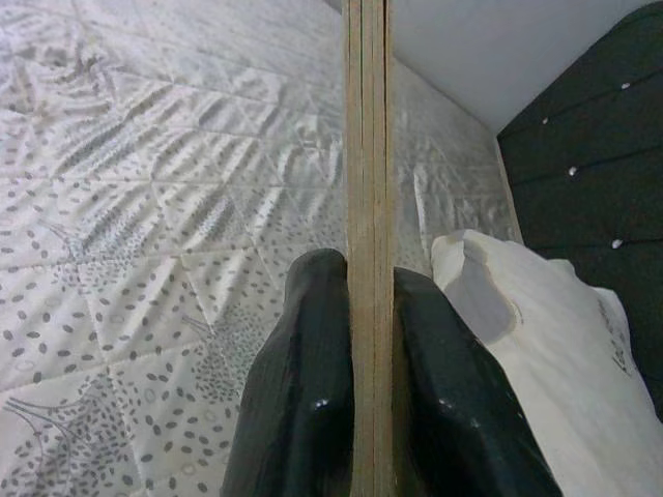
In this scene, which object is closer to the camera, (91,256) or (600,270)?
(91,256)

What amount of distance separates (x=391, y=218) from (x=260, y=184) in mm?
520

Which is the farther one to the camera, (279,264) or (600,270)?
(600,270)

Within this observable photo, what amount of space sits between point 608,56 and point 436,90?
17.17 inches

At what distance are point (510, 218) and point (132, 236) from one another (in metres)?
0.867

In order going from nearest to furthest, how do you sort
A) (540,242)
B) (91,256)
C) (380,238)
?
(380,238)
(91,256)
(540,242)

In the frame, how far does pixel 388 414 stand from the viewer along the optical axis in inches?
2.92

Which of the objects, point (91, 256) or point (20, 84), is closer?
point (91, 256)

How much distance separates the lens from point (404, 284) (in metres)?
0.083

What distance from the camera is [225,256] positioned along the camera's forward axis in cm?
47.7

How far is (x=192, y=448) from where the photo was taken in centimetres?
34.5

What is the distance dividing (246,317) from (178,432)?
13.1 centimetres

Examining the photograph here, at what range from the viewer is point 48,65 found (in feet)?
1.619

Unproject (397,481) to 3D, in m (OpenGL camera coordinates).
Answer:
(0.011, -0.039, -0.071)

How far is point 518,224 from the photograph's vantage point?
1021mm

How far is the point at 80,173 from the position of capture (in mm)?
433

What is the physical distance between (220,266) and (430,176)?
0.584 m

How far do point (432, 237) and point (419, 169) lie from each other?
0.648 feet

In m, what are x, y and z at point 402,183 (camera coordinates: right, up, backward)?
(0.134, 0.126, -0.823)

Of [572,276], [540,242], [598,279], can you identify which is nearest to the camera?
[572,276]

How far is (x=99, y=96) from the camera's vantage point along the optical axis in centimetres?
50.9

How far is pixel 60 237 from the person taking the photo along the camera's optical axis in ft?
1.259

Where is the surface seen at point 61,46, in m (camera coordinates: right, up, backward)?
(-0.336, 0.251, -0.523)
